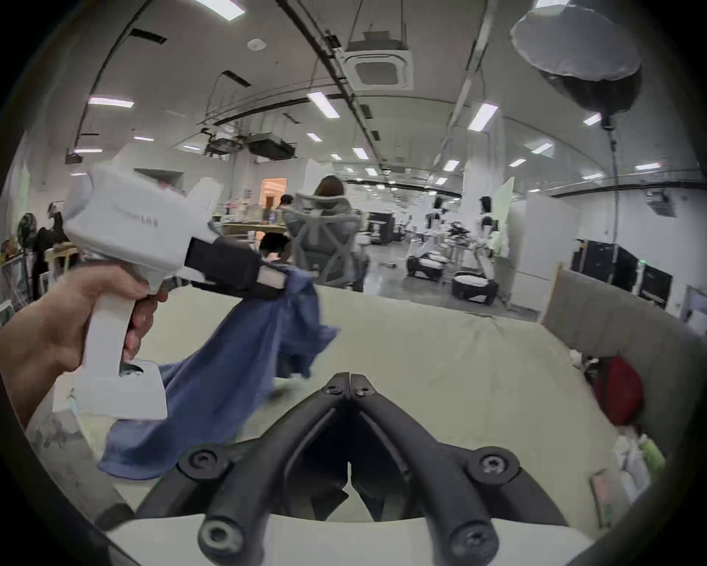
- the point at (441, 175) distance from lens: 22ft
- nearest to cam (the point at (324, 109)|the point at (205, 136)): the point at (324, 109)
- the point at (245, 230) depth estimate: 7ft
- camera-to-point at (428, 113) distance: 15ft
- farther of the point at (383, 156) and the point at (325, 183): the point at (383, 156)
